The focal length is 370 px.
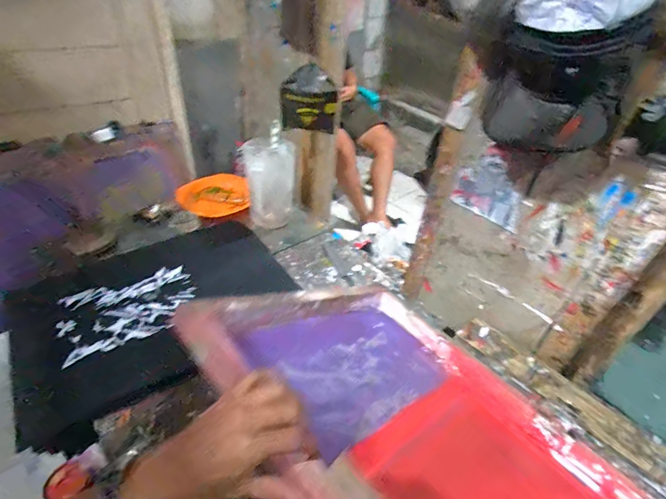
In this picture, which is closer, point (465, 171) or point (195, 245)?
point (465, 171)

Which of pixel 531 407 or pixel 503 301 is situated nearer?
pixel 531 407

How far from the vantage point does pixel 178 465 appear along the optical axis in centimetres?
31.3

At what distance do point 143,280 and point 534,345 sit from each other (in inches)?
32.71

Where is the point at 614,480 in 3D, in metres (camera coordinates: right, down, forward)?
(0.405, 0.333, 0.529)

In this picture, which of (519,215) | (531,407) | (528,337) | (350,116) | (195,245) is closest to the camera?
(531,407)

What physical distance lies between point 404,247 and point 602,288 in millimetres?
605

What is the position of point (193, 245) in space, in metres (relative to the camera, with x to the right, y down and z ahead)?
(-0.329, -0.009, 0.870)

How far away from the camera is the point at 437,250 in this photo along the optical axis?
0.87 metres

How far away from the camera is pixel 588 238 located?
1.992 ft

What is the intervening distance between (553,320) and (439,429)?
344 millimetres

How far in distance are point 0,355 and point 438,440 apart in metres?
0.68

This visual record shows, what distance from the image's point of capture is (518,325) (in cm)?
76.2

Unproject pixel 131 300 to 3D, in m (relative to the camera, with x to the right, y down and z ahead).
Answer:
(-0.416, 0.106, 0.760)

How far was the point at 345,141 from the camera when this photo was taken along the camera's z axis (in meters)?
2.29

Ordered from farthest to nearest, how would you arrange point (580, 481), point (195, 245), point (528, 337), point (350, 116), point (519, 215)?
point (350, 116) > point (195, 245) > point (528, 337) > point (519, 215) > point (580, 481)

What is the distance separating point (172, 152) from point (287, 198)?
1.145 feet

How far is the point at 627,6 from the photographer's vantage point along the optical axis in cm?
37.6

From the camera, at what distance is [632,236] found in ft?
1.84

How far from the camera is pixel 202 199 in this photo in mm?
1104

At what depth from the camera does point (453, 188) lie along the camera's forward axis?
76.2cm

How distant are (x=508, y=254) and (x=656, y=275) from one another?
0.23 m

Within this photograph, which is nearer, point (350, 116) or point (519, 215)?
point (519, 215)
